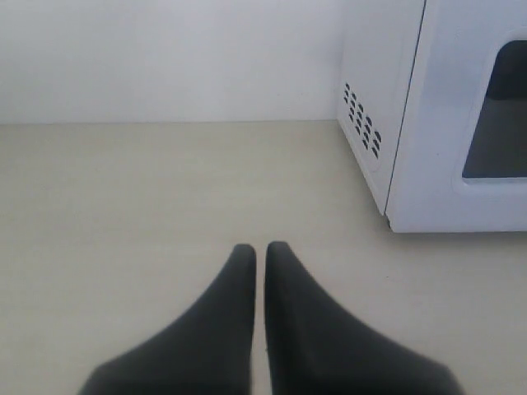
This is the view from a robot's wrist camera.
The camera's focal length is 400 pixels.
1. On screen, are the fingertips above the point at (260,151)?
No
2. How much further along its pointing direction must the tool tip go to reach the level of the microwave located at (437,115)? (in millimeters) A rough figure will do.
139 mm
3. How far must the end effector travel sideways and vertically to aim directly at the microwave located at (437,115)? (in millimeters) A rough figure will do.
Right: 102 mm; up: 22 mm
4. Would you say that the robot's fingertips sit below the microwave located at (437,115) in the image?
Yes
